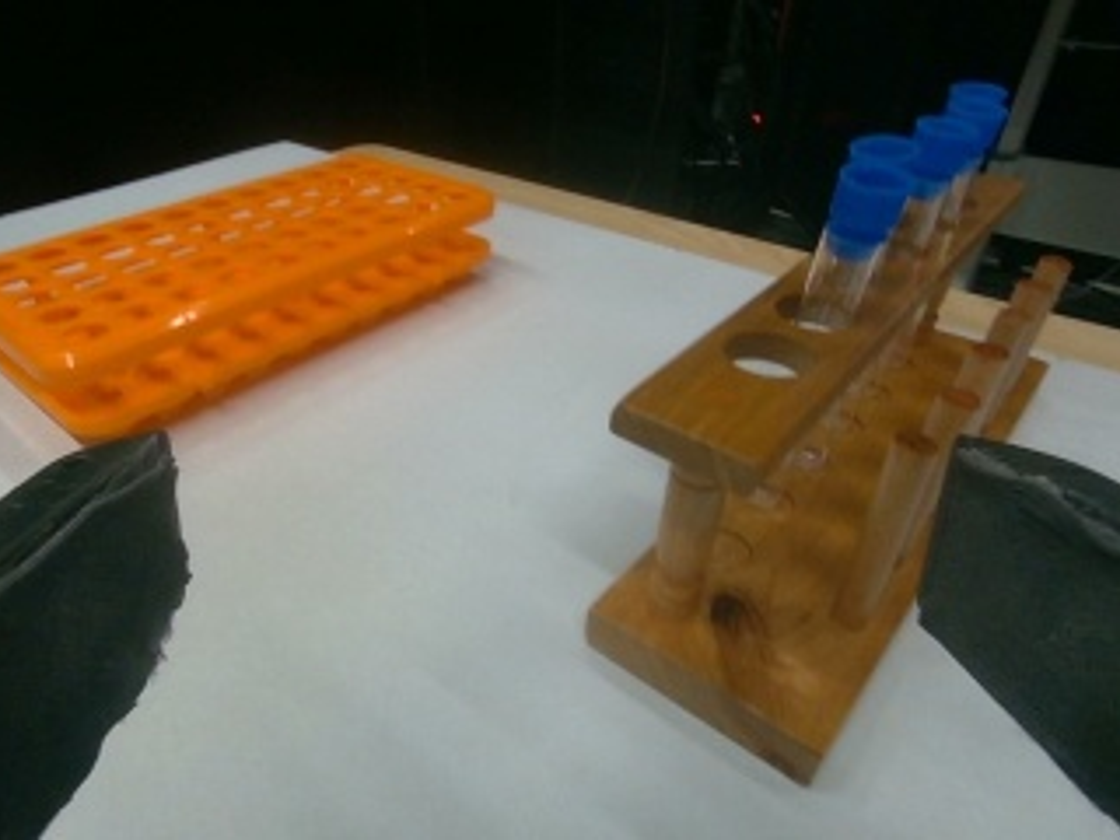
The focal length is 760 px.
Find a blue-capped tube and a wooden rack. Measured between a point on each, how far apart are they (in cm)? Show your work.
Blue-capped tube: at (873, 190), depth ≈ 17.8 cm
Wooden rack: at (803, 421), depth ≈ 16.9 cm
Gap in the image plane ≈ 5.8 cm
Depth gap = 17.8 - 16.9 = 0.9 cm
Straight-line distance = sqrt(gap in the image plane^2 + depth gap^2) = sqrt(5.8^2 + 0.9^2) = 5.9 cm
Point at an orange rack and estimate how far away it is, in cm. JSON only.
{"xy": [141, 313], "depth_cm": 30.8}
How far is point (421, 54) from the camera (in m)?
1.568
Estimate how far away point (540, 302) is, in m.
0.408
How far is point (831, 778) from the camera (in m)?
0.186
